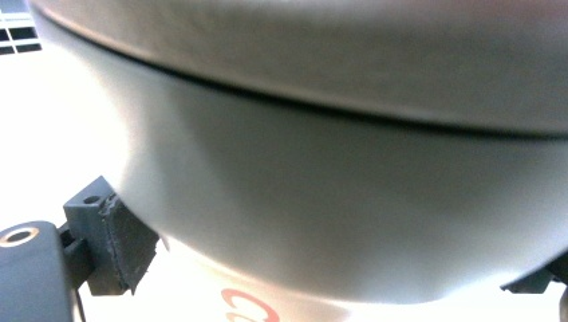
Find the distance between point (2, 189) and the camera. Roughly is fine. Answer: 9 inches
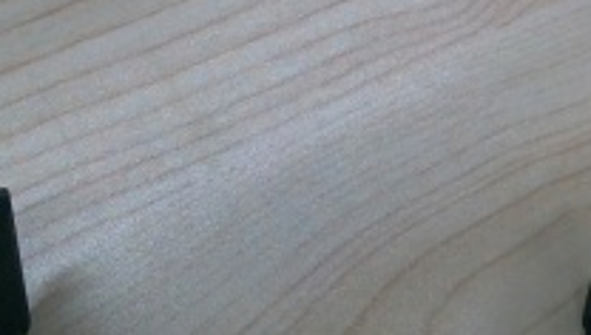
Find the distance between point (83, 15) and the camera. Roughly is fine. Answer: 5 inches
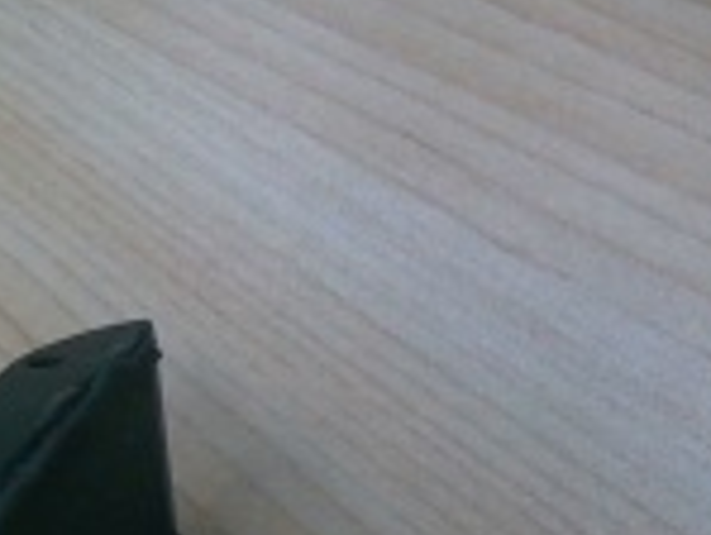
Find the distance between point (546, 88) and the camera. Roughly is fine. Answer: 5 inches
